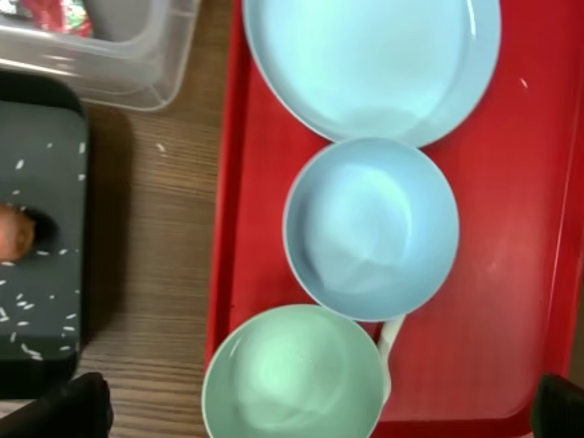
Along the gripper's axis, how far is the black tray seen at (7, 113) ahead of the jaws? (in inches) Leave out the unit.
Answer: 8
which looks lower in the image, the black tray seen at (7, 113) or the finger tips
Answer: the finger tips
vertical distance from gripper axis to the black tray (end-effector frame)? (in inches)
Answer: 1 up
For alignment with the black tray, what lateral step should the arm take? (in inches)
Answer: 8 to the left
